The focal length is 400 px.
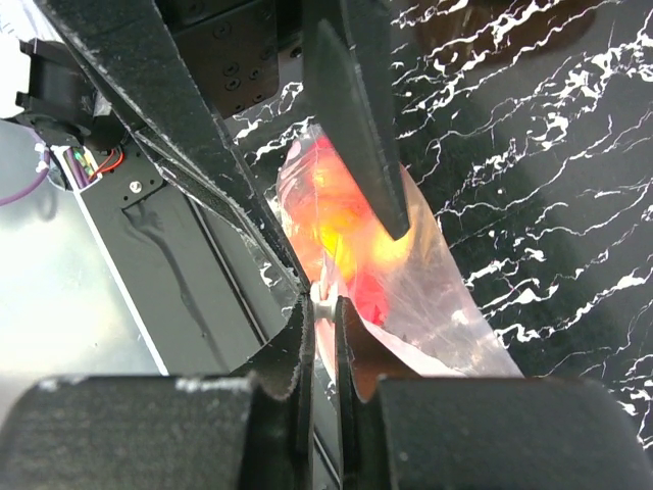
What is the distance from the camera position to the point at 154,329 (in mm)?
492

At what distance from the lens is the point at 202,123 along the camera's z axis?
4.20 inches

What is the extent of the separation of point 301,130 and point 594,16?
1.172 feet

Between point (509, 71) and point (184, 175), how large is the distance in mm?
440

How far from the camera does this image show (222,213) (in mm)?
154

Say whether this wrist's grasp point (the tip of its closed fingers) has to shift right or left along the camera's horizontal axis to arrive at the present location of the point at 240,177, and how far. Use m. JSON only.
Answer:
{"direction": "left", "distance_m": 0.025}

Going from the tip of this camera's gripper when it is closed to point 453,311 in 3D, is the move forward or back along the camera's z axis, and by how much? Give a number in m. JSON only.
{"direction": "forward", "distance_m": 0.302}

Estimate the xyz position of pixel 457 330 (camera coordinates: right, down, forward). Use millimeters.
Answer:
(144, 91, 451)

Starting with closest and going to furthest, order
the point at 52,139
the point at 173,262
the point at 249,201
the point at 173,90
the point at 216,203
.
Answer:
the point at 173,90 < the point at 249,201 < the point at 216,203 < the point at 52,139 < the point at 173,262

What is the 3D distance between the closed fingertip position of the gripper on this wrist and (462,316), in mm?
343

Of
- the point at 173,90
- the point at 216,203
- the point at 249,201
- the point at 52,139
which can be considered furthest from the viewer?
the point at 52,139

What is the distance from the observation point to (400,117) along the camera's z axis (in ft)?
1.542

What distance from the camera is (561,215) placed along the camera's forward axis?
44.5 centimetres

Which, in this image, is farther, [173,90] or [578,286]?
[578,286]

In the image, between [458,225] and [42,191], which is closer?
[458,225]

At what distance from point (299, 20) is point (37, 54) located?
1.111 ft

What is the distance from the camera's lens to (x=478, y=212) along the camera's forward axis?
455 millimetres

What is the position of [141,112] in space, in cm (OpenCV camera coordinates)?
(-4.7, -3.4, 9.9)

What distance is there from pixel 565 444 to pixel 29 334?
0.642 m

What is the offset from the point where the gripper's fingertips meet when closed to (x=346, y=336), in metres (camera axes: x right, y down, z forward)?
(0.006, 0.003, -0.048)

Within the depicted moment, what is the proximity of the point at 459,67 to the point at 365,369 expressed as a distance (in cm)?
47.4

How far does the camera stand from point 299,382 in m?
0.081

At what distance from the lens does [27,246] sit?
52.1 centimetres

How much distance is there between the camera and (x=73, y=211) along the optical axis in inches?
20.27

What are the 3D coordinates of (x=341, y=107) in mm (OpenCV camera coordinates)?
(4, -49, 137)

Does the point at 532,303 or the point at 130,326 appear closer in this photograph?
the point at 532,303

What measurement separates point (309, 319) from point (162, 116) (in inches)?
2.69
